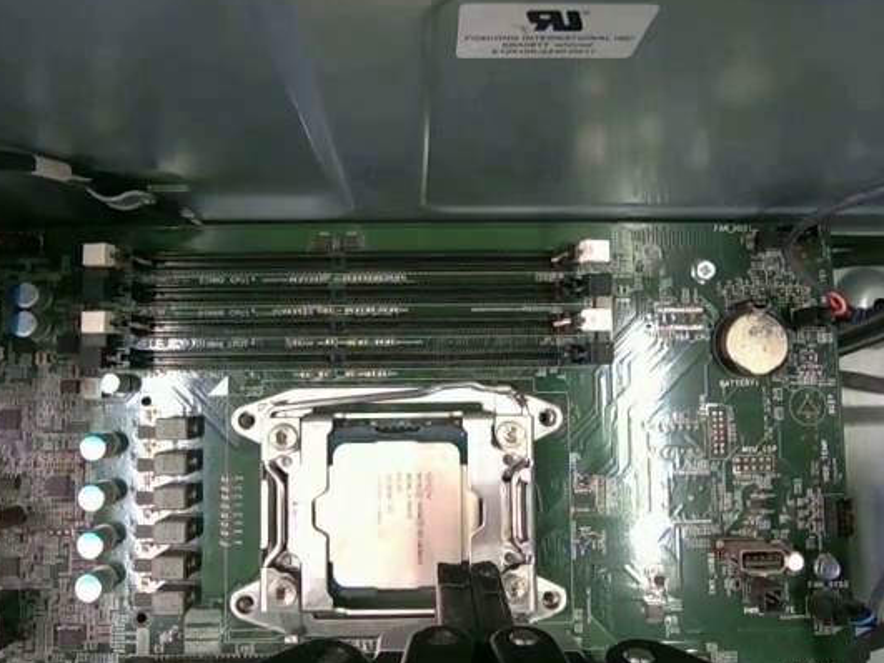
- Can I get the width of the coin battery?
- Roughly 24mm
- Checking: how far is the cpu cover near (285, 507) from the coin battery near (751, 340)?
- Roughly 154mm
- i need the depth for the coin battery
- Roughly 206mm
